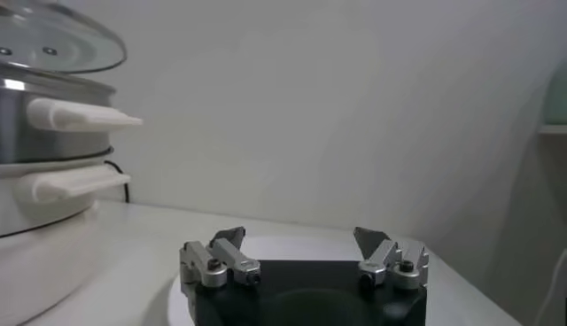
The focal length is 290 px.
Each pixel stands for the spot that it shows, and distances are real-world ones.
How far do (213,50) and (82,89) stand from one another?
1.178 feet

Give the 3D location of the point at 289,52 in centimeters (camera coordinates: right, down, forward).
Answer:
(0.5, -22.6, 58.8)

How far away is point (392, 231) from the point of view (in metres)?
0.641

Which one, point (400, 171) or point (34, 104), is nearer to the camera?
point (34, 104)

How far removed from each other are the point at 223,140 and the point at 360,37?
348 mm

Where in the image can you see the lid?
(52, 40)

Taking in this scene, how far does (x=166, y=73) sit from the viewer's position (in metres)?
0.588

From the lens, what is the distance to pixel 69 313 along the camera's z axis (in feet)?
0.896

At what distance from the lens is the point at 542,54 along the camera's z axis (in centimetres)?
60.0

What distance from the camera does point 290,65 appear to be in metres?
0.591

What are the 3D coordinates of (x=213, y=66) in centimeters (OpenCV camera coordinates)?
(-15.0, -19.8, 58.9)

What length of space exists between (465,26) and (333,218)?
480 millimetres

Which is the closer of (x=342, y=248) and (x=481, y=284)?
(x=342, y=248)

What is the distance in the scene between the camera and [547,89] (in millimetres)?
610

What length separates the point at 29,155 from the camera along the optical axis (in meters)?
0.226

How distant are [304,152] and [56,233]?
0.436 metres

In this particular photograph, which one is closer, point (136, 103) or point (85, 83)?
point (85, 83)

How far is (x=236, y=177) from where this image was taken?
61.3 cm
